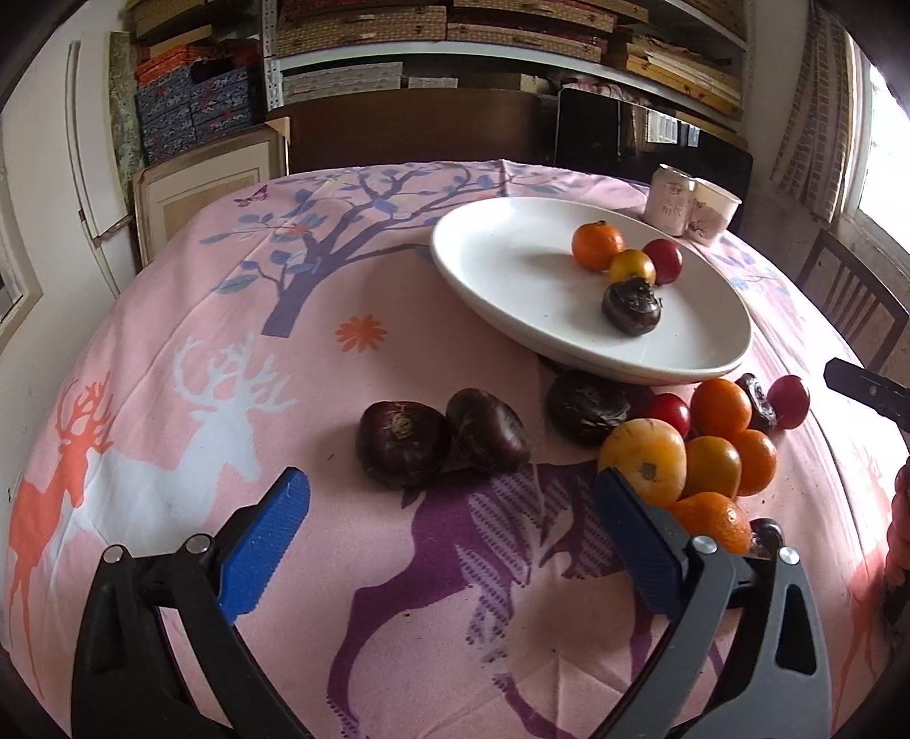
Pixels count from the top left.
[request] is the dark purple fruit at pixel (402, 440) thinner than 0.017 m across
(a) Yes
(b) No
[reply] b
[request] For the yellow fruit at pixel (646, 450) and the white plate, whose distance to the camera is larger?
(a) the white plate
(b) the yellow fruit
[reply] a
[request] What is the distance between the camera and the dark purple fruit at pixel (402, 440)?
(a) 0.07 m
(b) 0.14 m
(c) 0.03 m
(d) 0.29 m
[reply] b
